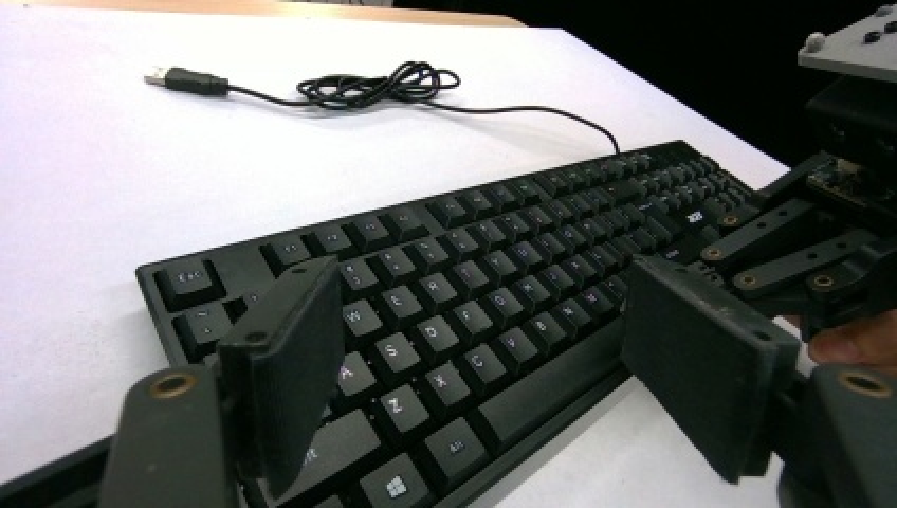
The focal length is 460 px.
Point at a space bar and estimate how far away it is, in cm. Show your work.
Pixel: (515, 411)
Opposite edges: (542, 367), (568, 403)
Size in pixels = √((568 - 542)² + (403 - 367)²) = 44 px
Real size ≈ 1.7 cm
Distance = focal length · real size / size in pixels = 460 · 1.7 / 44 = 17.8 cm
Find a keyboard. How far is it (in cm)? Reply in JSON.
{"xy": [483, 267], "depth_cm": 21.7}
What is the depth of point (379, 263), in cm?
19.6
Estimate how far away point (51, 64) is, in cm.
26.4
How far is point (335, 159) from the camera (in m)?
0.276
